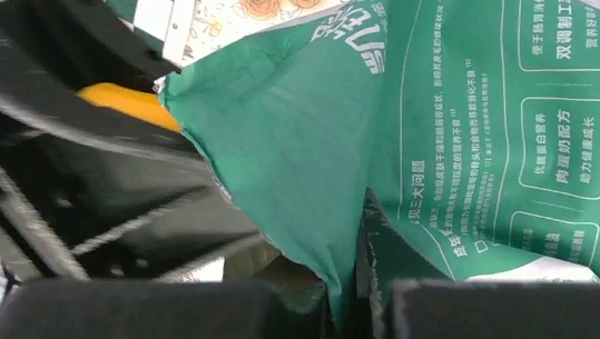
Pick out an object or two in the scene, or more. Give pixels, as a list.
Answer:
- scoop (119, 100)

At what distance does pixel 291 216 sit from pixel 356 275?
17 mm

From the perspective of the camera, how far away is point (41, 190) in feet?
0.513

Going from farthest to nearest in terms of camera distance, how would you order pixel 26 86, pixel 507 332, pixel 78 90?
pixel 78 90, pixel 26 86, pixel 507 332

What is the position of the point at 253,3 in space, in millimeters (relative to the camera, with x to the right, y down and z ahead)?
(-37, -134, 387)

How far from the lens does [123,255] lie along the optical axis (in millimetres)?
171

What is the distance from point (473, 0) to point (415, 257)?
0.100m

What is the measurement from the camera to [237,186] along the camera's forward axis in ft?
0.324

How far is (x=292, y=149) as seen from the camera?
102 mm

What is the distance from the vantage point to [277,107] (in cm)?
11.0

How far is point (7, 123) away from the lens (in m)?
0.149

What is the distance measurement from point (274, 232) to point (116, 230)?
0.092 metres

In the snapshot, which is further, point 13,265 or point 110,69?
point 110,69

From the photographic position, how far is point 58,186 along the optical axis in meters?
0.160

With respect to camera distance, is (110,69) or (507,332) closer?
(507,332)

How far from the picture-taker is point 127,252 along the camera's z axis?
0.561 ft

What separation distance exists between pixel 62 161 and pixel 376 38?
103 mm

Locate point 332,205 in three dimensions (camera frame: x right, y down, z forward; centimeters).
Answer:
(0.7, 0.7, 9.6)
